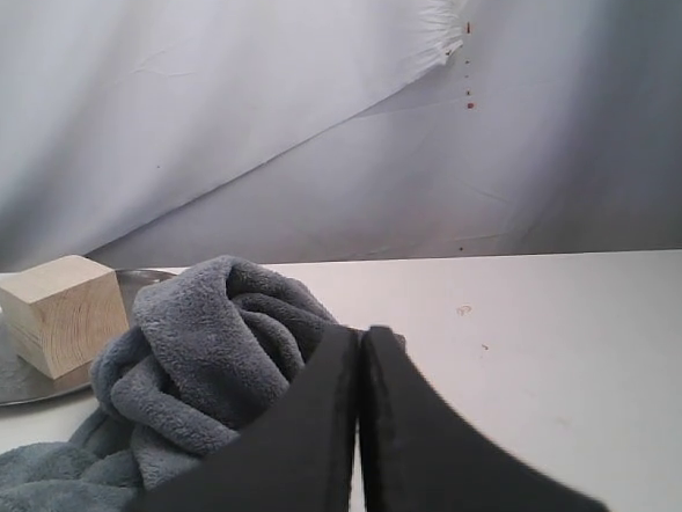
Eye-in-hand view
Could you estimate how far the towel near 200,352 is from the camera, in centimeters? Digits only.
37.5
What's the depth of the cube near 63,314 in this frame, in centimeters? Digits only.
52.8
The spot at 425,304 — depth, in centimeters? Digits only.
60.4
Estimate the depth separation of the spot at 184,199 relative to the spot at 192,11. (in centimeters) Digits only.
13.1
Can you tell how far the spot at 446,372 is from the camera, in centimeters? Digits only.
49.1
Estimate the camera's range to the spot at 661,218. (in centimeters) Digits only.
89.6
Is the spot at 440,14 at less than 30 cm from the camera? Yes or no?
no
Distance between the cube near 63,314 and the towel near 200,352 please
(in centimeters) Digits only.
22.2
